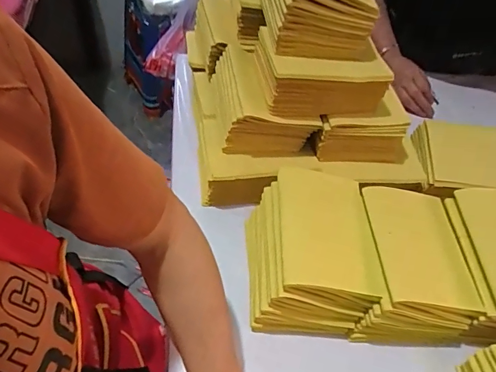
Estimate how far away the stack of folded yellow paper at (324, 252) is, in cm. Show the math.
Edges: (315, 171), (315, 335)
Real size ≈ 20.7 cm
Size in pixels = 335 - 171 = 164 px
Focal length ≈ 400 px
Distance = focal length · real size / size in pixels = 400 · 20.7 / 164 = 50.5 cm
